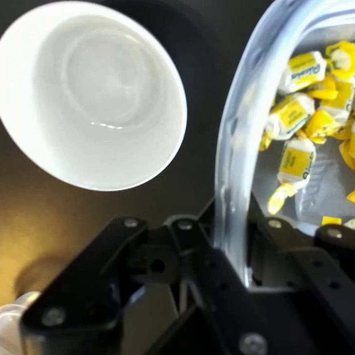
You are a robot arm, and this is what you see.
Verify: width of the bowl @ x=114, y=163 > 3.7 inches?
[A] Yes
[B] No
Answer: [A]
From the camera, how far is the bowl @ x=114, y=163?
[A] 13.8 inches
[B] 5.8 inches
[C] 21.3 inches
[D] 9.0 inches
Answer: [A]
